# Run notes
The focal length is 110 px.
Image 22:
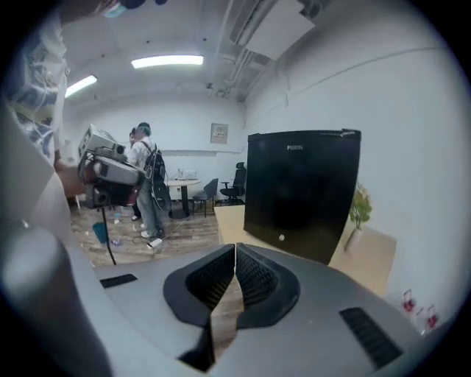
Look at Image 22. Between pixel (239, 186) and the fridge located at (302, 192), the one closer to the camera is the fridge located at (302, 192).
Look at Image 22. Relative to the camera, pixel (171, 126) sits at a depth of 8.0 feet.
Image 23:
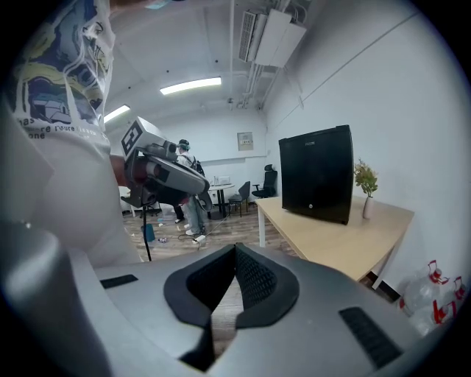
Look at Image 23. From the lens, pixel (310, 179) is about 1.8 feet away.
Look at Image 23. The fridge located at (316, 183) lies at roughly 1.7 feet from the camera.
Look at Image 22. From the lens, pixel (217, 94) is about 8.1 feet away.
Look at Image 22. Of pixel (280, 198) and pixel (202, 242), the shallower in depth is pixel (280, 198).
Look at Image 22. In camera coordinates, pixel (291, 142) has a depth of 1.1 feet.
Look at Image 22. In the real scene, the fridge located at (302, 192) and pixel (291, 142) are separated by 0.6 feet, point to point.
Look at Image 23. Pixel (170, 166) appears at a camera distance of 0.5 feet.
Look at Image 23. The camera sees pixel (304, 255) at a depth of 1.1 feet.
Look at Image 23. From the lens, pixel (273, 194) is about 9.7 feet away.
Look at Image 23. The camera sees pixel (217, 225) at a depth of 7.3 feet.
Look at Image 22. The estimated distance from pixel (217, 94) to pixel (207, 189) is 8.6 feet.
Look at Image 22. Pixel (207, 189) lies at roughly 7.0 feet from the camera.
